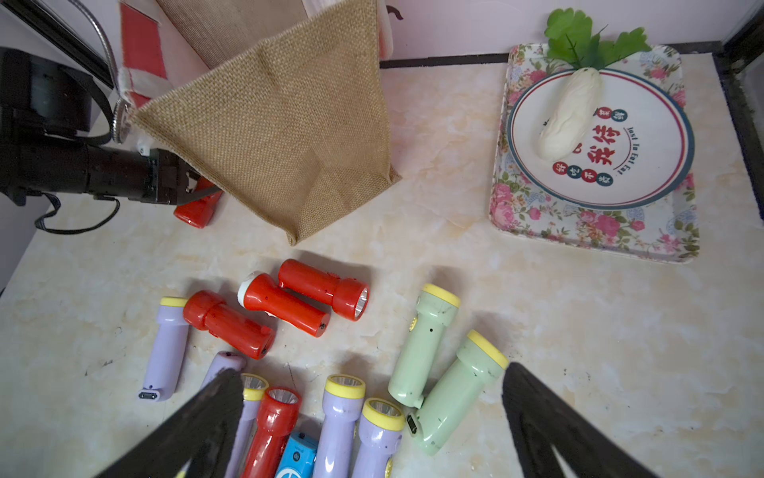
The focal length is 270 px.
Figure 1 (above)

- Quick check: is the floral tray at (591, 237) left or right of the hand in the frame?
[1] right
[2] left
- 1
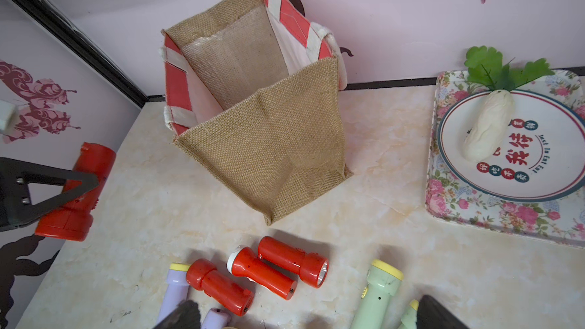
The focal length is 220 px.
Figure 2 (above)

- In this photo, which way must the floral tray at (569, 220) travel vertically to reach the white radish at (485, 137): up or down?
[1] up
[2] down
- 1
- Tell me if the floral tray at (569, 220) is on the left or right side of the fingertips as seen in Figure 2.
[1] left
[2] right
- 2
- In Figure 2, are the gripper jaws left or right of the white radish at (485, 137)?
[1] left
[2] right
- 1
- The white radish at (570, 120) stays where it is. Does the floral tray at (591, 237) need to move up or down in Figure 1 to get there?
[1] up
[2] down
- 1
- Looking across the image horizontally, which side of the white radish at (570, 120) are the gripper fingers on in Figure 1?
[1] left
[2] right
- 1
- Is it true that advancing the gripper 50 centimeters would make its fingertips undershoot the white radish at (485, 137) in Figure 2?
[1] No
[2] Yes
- 1
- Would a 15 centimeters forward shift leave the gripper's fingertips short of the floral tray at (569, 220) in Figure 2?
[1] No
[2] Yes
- 2
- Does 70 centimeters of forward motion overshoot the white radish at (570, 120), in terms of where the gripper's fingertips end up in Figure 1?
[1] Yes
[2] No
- 1
